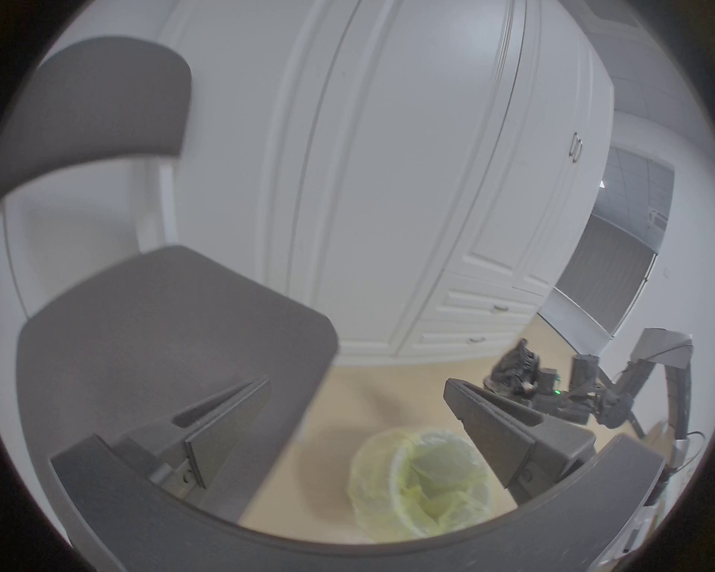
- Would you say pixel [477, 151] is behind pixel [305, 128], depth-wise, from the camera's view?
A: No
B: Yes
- B
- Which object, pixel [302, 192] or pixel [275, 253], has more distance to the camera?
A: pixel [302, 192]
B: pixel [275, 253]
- B
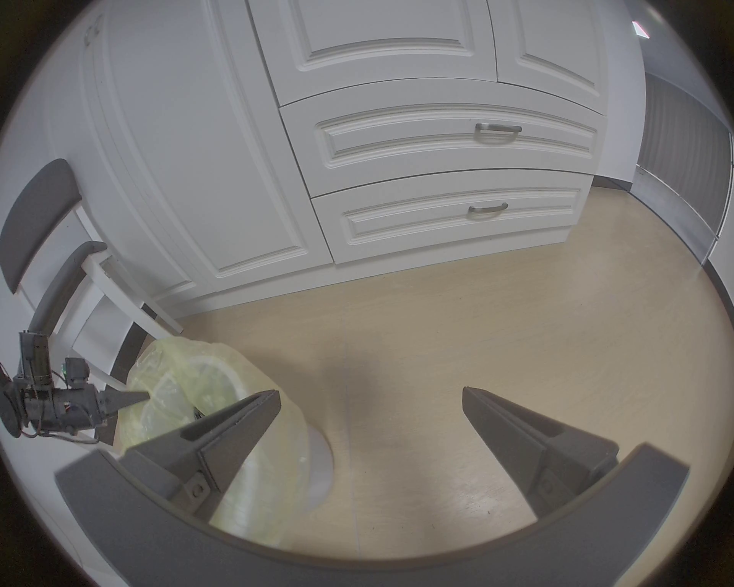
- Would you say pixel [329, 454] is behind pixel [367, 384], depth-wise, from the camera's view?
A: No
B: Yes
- A
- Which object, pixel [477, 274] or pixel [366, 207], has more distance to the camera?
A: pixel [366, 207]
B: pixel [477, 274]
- B
